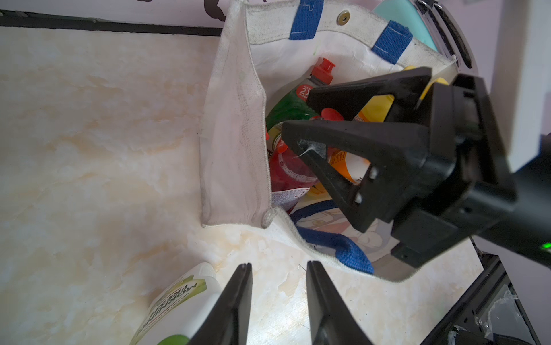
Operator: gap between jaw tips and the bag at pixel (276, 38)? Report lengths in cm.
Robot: That's about 17.5 centimeters.
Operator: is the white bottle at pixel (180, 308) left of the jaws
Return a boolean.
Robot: True
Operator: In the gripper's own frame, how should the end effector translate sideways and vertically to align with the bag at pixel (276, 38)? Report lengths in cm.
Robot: To center the bag at pixel (276, 38) on the tool axis, the gripper moves 0.1 centimeters to the left and 10.5 centimeters up.
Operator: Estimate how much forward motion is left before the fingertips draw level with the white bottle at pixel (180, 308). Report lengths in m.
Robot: Estimated 0.033 meters.
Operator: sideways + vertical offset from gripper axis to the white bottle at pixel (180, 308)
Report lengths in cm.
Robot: It's 8.2 centimeters to the left and 8.8 centimeters down.
